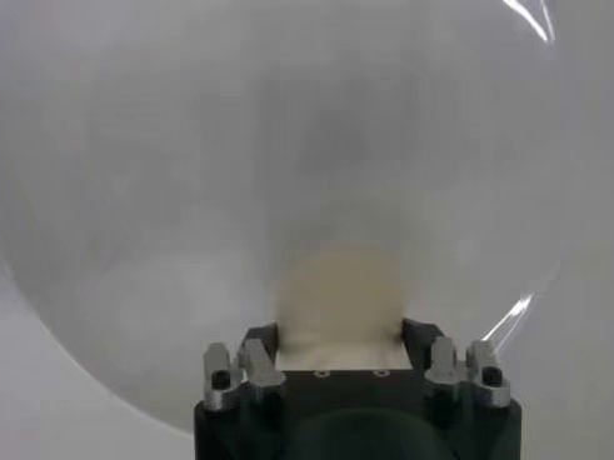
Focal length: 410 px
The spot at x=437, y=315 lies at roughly 25.5 cm from the camera.
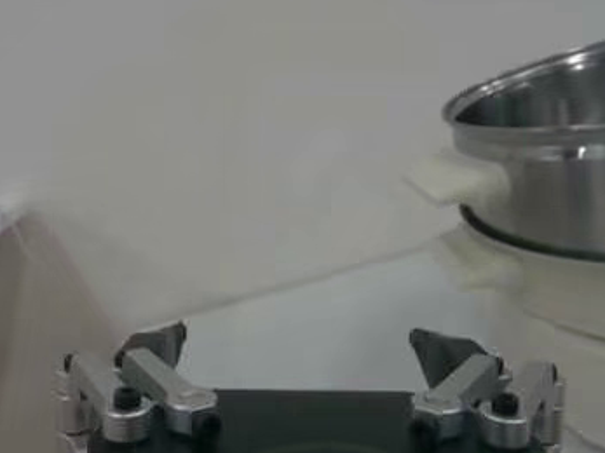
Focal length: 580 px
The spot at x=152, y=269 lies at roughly 72.9 cm from the camera.
